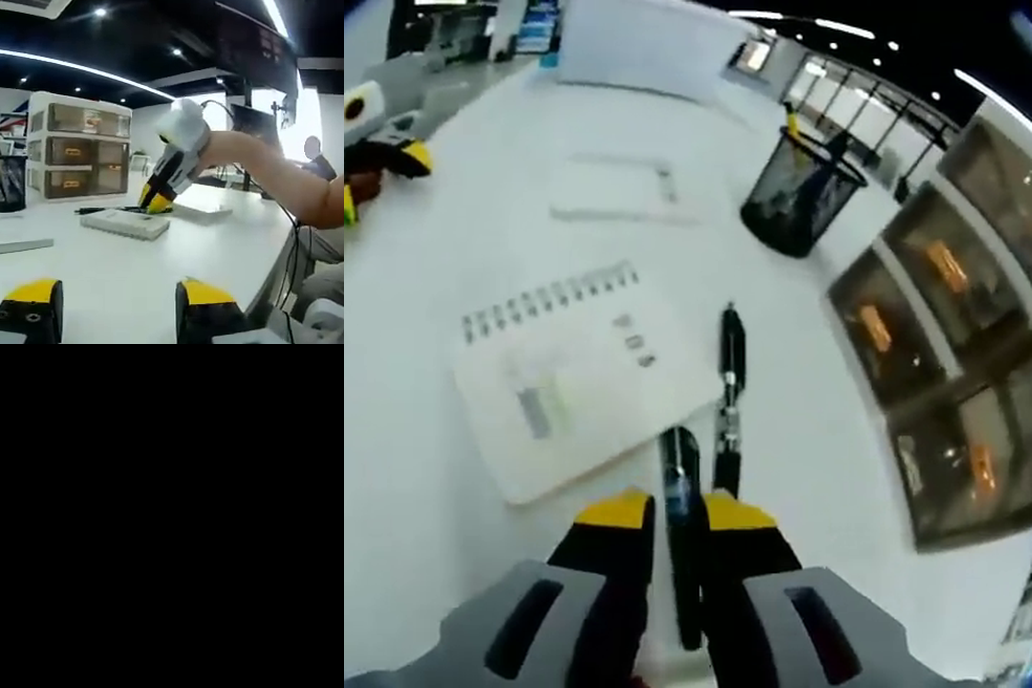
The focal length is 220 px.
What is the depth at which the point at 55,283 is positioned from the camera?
9.0 centimetres

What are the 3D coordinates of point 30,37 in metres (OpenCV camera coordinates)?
(-2.137, -2.265, 2.563)

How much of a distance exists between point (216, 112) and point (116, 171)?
4897mm

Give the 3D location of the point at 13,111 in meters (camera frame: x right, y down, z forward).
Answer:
(-3.836, -1.569, 4.332)

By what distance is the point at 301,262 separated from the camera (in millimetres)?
869

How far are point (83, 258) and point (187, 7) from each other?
3.266 m

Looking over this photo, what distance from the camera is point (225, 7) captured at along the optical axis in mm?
820

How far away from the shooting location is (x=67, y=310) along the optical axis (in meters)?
0.115

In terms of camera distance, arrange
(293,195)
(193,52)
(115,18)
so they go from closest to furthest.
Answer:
1. (293,195)
2. (115,18)
3. (193,52)

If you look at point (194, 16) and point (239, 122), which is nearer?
point (239, 122)

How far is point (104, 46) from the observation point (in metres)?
3.364

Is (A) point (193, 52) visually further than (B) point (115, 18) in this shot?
Yes

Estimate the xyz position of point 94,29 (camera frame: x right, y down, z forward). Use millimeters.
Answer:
(-1080, -2271, 2821)

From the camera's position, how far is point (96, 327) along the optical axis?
4.14 inches

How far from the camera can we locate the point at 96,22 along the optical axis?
8.621 ft

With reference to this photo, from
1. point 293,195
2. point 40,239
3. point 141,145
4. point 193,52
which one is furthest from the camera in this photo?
point 141,145

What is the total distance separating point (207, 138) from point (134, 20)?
10.675 ft

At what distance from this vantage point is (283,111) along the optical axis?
1888 mm

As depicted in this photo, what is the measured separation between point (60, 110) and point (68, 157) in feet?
0.338

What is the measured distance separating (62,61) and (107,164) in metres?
4.009

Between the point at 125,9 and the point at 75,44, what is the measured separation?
49.02 inches

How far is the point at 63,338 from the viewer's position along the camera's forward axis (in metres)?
0.088
